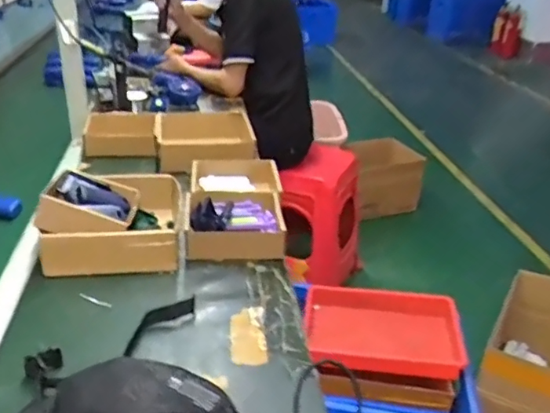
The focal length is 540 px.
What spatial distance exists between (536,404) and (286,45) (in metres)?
1.080

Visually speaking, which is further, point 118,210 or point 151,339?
point 118,210

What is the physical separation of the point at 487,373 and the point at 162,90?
1103 millimetres

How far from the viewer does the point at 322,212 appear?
1707 mm

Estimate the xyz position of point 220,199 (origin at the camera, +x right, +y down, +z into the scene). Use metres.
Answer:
(-0.097, -0.012, 0.956)

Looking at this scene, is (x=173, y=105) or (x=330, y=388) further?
(x=173, y=105)

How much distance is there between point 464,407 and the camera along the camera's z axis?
47.74 inches

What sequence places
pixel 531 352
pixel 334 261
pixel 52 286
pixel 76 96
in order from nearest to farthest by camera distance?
pixel 52 286, pixel 76 96, pixel 531 352, pixel 334 261

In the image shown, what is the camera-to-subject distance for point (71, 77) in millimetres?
1210

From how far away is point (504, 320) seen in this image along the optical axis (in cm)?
157.9

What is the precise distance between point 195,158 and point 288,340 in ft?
1.661

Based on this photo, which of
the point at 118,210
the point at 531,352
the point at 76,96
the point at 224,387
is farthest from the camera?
the point at 531,352

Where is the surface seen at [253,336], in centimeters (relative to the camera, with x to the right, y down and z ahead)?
(-2.9, 17.0, 71.1)

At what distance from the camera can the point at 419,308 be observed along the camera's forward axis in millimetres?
1441

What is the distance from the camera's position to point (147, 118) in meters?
1.187

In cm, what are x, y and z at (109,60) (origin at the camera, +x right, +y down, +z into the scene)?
(-38.6, -33.9, 124.2)

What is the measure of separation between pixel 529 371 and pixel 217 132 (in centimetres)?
83.9

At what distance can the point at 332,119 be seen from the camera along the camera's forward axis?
2301 millimetres

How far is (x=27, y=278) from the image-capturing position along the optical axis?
2.492 feet

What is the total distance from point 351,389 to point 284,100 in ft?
2.709

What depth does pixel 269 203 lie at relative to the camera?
3.104ft

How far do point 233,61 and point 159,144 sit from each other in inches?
21.31

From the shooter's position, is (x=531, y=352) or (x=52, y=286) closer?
(x=52, y=286)
